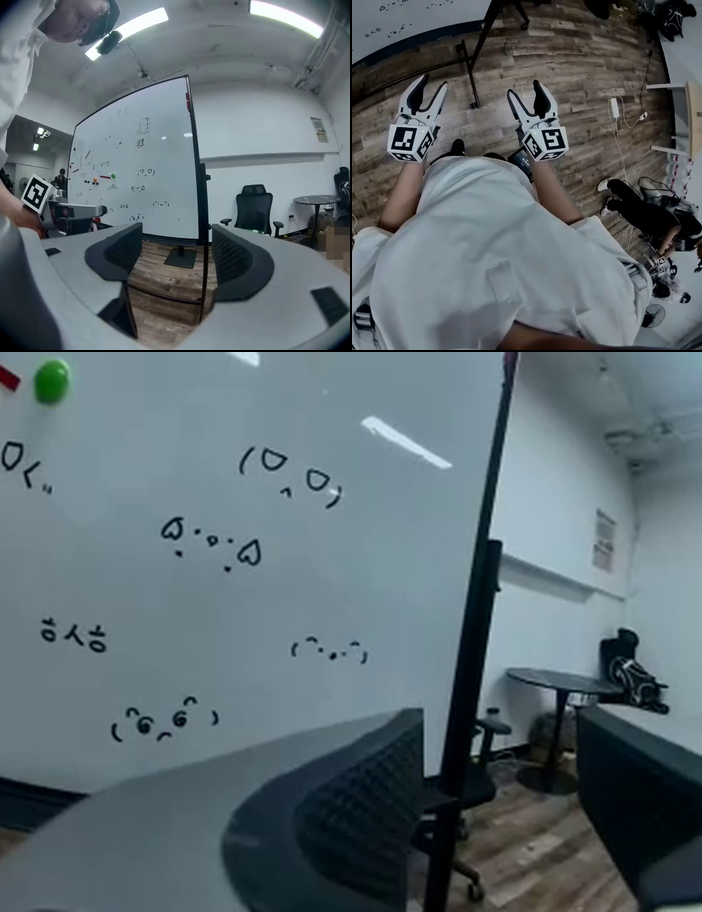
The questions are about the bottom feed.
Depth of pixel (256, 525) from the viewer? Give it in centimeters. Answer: Depth: 30.8 cm.
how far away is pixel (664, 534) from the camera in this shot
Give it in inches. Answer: I'd estimate 93.5 in.
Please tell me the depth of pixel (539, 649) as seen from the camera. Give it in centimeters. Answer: Depth: 236.8 cm.
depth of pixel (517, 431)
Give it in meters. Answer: It's 1.850 m away.
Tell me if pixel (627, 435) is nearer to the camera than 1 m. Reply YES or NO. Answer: NO.
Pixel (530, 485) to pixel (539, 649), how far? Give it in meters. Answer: roughly 1.283 m
